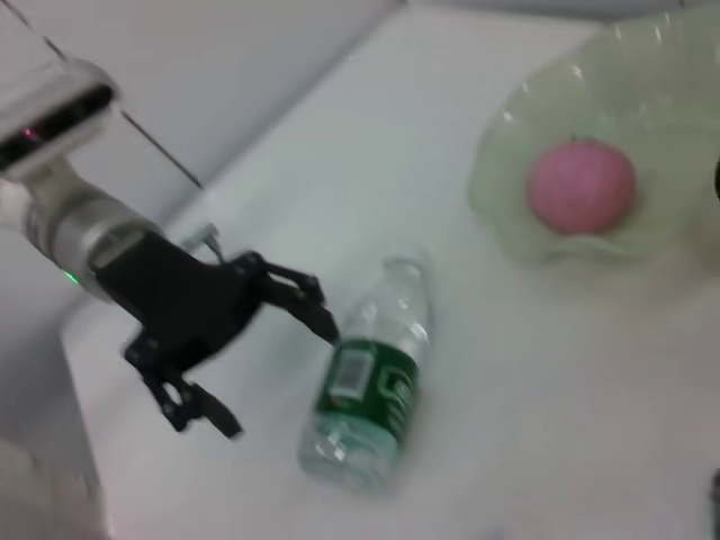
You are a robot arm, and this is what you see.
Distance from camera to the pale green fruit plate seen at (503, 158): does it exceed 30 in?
No
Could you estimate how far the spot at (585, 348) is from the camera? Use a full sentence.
The image puts the spot at (585, 348) at a depth of 15.9 in.
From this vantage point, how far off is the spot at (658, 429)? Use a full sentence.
The spot at (658, 429) has a depth from the camera of 13.9 in.
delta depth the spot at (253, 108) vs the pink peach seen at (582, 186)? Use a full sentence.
Depth-wise, the spot at (253, 108) exceeds the pink peach seen at (582, 186) by 17.4 in.
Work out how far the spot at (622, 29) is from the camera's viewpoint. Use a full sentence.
The camera sees the spot at (622, 29) at a depth of 19.0 in.
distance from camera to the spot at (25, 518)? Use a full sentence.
Seen from the camera, the spot at (25, 518) lies at a depth of 59.4 in.
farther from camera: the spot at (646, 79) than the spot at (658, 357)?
Yes
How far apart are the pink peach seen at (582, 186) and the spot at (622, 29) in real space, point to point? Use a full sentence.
The distance of the pink peach seen at (582, 186) from the spot at (622, 29) is about 5.7 in.
